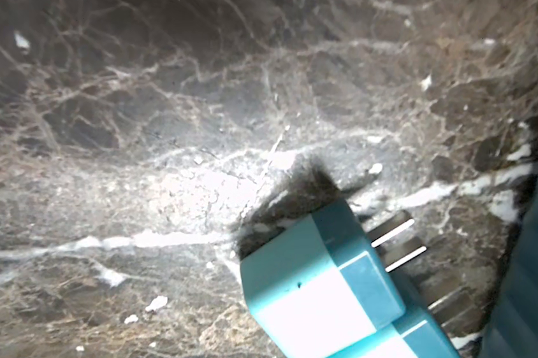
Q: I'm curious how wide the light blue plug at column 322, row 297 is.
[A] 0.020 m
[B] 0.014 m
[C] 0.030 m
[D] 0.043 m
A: D
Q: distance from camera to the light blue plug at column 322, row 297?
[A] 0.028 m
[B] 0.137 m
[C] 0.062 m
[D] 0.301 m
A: B
